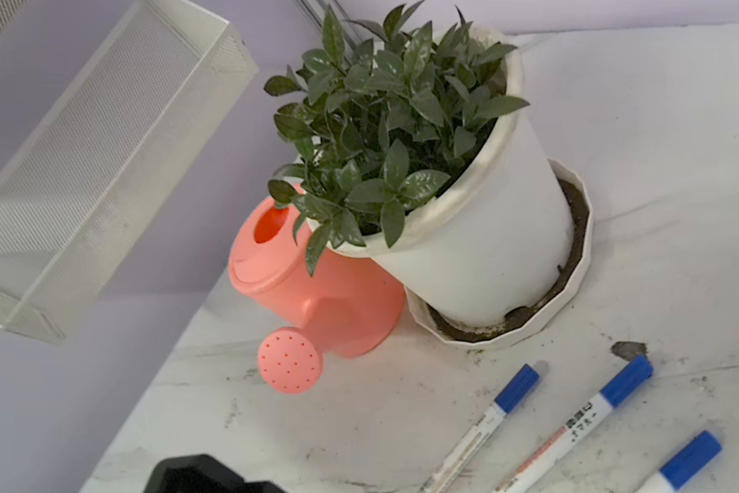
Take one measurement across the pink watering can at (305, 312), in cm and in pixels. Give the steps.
Real size ≈ 12.6 cm
Edges: (229, 260), (365, 353)
Size in the image = √((365 - 229)² + (353 - 260)²) = 165 px
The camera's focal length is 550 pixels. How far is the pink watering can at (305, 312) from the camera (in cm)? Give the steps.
Distance from the camera = focal length · real size / size in the image = 550 · 12.6 / 165 = 42.0 cm
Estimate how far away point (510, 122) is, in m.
0.297
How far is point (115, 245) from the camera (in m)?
0.513
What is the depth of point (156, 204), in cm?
53.6
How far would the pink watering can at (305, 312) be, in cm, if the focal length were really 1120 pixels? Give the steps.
Distance from the camera = focal length · real size / size in the image = 1120 · 12.6 / 165 = 85.5 cm
